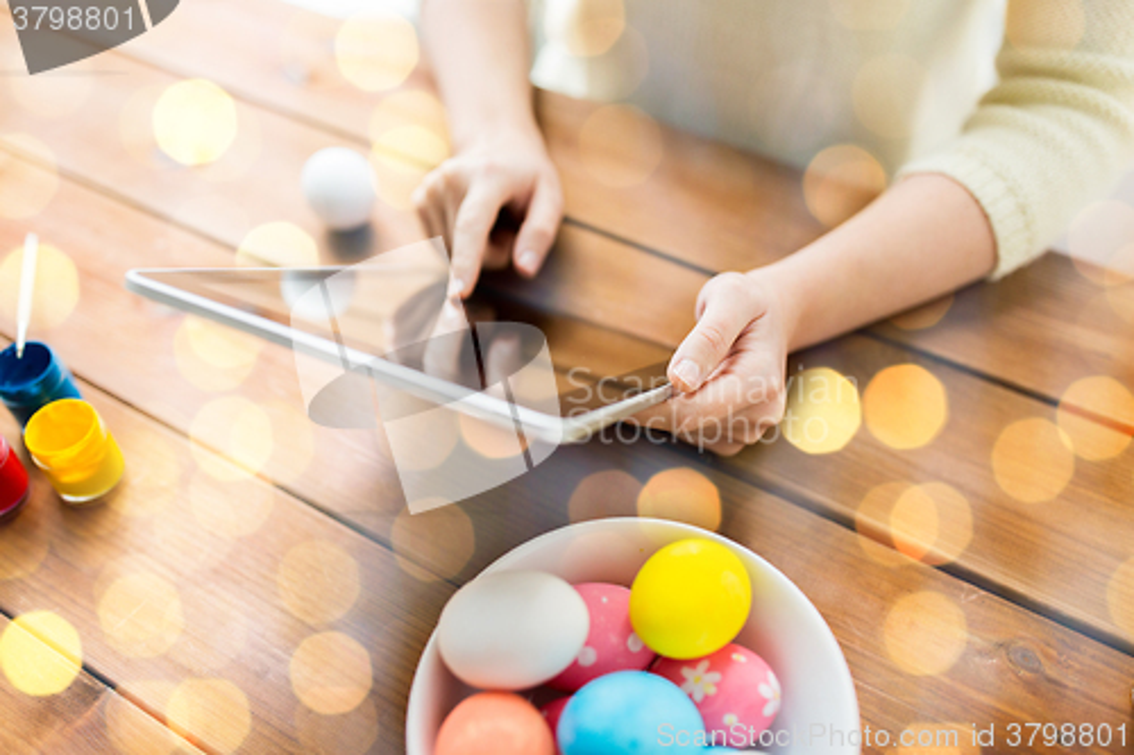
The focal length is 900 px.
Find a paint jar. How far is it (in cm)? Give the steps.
Location: (73, 450)
Opposite edges: (44, 406), (105, 493)
Apparent size = sqrt((105 - 44)**2 + (493 - 406)**2) = 106 px
True size ~ 4.5 cm
Depth = focal length * true size / apparent size = 900 * 4.5 / 106 = 38.2 cm
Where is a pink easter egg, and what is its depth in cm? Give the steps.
Location: (729, 692)
Opposite edges: (658, 658), (774, 719)
Apparent size = sqrt((774 - 658)**2 + (719 - 658)**2) = 131 px
True size ~ 4.6 cm
Depth = focal length * true size / apparent size = 900 * 4.6 / 131 = 31.6 cm
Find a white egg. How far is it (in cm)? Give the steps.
Location: (513, 629)
Opposite edges: (438, 645), (588, 615)
Apparent size = sqrt((588 - 438)**2 + (645 - 615)**2) = 153 px
True size ~ 5.2 cm
Depth = focal length * true size / apparent size = 900 * 5.2 / 153 = 30.6 cm
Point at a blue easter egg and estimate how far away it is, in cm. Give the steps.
Location: (631, 717)
Opposite edges: (561, 719), (699, 717)
Apparent size = sqrt((699 - 561)**2 + (719 - 717)**2) = 138 px
True size ~ 4.6 cm
Depth = focal length * true size / apparent size = 900 * 4.6 / 138 = 30.0 cm
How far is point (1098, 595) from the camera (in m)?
0.36
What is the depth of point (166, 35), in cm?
60.7
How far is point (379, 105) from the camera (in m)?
0.56
